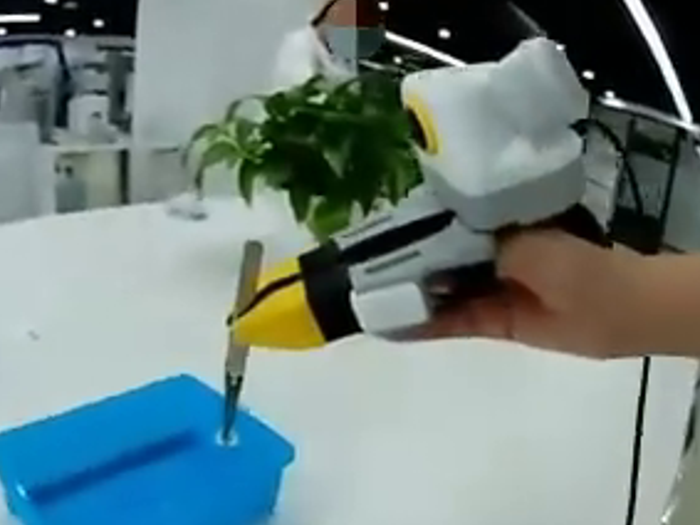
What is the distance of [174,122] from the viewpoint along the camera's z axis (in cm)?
338.6

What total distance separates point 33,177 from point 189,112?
6.599ft

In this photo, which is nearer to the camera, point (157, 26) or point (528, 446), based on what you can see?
point (528, 446)

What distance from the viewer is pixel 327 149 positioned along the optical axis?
0.679 meters

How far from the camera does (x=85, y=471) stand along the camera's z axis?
12.06 inches

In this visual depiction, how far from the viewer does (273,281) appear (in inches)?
10.32

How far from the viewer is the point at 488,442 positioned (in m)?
0.454

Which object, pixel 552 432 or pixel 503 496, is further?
pixel 552 432

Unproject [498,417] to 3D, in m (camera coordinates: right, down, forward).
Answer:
(0.155, 0.149, 0.501)

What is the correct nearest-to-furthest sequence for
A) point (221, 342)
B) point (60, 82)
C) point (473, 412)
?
point (473, 412), point (221, 342), point (60, 82)

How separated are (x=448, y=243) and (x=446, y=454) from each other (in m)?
0.261

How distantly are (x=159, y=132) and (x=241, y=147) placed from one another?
3.031 meters

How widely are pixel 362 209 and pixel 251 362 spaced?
12.37 inches

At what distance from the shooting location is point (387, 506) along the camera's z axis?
34.8cm

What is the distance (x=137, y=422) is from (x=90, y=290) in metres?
0.352

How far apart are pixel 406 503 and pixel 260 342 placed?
0.195 metres

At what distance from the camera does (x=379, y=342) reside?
0.620 meters

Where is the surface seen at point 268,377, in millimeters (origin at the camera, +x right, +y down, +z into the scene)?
(-79, 112, 495)

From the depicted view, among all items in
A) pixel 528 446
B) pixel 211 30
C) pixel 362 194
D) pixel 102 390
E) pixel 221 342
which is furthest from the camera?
pixel 211 30

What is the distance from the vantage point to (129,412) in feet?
1.097

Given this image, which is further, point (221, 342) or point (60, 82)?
point (60, 82)

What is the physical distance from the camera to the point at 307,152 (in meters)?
0.731

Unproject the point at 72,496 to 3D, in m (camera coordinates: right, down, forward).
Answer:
(-0.180, 0.151, 0.283)
